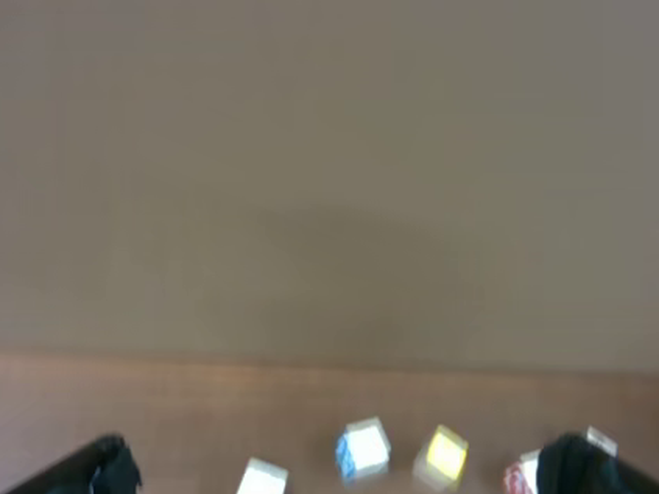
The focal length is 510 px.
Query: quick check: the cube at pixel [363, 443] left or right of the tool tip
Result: right
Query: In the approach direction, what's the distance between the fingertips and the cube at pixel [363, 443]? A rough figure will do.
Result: about 23 centimeters
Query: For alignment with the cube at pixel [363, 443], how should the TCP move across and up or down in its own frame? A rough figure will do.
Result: 2 centimeters to the right and 22 centimeters down
